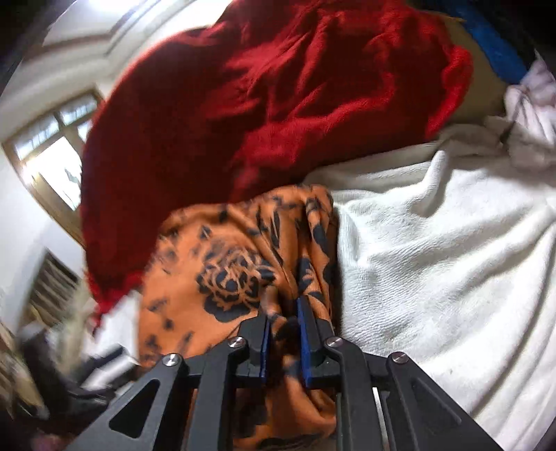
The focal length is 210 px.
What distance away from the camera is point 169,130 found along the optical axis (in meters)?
0.308

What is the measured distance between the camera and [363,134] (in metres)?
0.203

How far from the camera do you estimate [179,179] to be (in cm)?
31.3

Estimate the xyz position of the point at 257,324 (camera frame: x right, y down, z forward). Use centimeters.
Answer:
(-1.1, 3.6, 9.0)

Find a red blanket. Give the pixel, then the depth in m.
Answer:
[295,97], 0.232 m

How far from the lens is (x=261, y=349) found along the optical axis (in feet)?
0.243

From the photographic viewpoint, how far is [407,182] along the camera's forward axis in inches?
7.55

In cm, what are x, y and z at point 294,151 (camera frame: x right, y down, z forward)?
(1.5, -11.0, 23.8)

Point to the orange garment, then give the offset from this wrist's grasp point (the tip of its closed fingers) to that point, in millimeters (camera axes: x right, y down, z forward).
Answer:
[222, 271], offset (-36, -21, -8)

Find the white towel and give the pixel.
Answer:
[434,277]

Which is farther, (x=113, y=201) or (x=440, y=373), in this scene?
(x=113, y=201)

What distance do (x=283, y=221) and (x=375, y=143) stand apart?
158mm

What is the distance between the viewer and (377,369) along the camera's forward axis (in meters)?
0.062

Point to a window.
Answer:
(52, 152)

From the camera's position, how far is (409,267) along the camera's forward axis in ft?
0.456

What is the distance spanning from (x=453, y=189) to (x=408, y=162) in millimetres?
65

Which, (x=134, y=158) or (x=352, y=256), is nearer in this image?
(x=352, y=256)

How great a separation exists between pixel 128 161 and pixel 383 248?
0.484m

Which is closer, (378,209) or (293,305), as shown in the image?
(293,305)

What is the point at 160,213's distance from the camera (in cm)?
33.7

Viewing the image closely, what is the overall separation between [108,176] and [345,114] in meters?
0.523
